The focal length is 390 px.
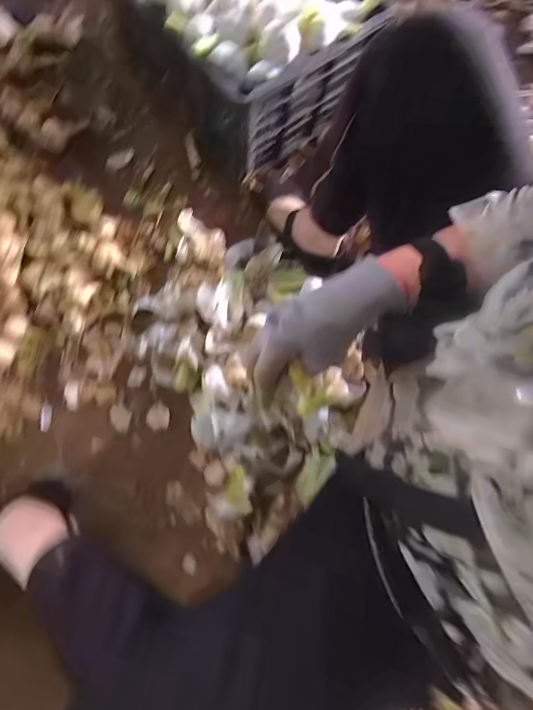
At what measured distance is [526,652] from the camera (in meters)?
0.319

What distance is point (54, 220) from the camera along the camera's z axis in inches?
24.67

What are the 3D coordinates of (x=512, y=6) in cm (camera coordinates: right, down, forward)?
(48.5, -70.2, 74.1)

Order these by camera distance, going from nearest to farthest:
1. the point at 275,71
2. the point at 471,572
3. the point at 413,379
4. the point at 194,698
1. the point at 471,572
2. the point at 413,379
3. the point at 194,698
4. the point at 275,71

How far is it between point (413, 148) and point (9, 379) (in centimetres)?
68.0

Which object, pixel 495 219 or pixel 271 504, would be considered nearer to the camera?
pixel 495 219

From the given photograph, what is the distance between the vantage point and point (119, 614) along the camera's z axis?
18.41 inches

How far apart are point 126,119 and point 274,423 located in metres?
0.647

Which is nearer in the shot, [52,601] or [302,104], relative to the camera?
[52,601]

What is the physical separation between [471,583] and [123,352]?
20.63 inches

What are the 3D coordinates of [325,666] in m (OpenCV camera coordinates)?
(0.054, 0.328, 0.505)

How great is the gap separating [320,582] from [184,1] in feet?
2.736

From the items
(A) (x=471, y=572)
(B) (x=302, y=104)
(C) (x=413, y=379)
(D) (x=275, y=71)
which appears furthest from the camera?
(B) (x=302, y=104)

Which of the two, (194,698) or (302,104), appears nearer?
(194,698)

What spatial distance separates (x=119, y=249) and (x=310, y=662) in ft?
2.037

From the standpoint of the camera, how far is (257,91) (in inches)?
19.81

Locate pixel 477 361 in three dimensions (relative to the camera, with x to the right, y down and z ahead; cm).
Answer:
(12.9, -0.2, 27.1)

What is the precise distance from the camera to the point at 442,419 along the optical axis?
292mm

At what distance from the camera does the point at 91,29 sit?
66.8cm

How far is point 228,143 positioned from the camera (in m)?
0.738

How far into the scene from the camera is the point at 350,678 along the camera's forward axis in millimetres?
502

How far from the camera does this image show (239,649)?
49.5cm

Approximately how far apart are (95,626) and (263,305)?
1.513 feet
